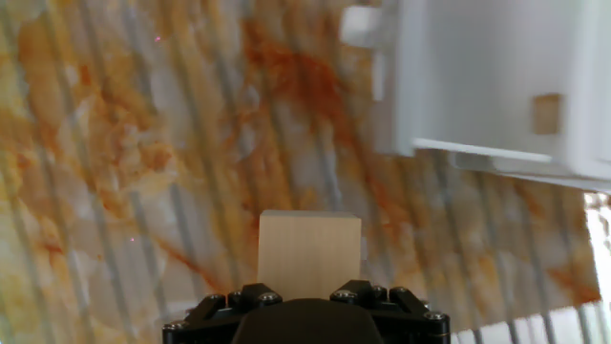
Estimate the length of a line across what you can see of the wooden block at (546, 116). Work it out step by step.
Real span ≈ 2.8 cm
Endpoints: (545, 133), (548, 94)
Span in pixels = sqrt((548 - 545)^2 + (133 - 94)^2) = 39 px
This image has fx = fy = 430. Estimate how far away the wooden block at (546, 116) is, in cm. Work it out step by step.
Distance = focal length * real span / span in pixels = 430 * 2.8 / 39 = 30.9 cm
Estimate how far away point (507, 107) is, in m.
0.36
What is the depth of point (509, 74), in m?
0.36
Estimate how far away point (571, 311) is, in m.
0.48
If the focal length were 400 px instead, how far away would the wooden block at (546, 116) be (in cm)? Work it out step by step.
Distance = focal length * real span / span in pixels = 400 * 2.8 / 39 = 28.7 cm
